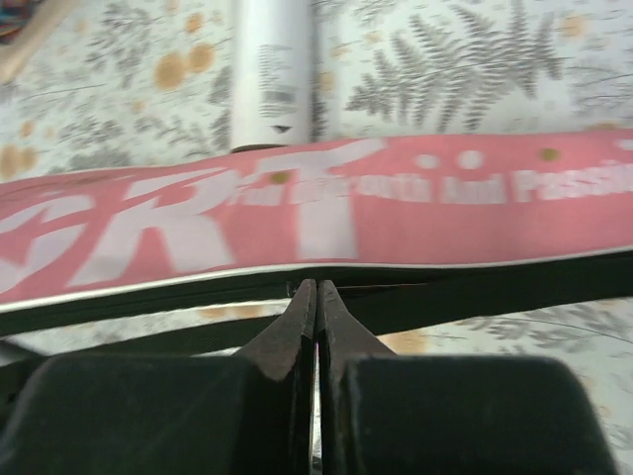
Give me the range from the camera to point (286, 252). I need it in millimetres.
around 190 millimetres
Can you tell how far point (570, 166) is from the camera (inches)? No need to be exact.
around 8 inches
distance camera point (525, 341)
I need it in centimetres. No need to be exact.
around 27 centimetres
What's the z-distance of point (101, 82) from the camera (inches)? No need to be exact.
around 17 inches
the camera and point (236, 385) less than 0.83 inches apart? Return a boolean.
false
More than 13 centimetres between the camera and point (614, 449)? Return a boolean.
true
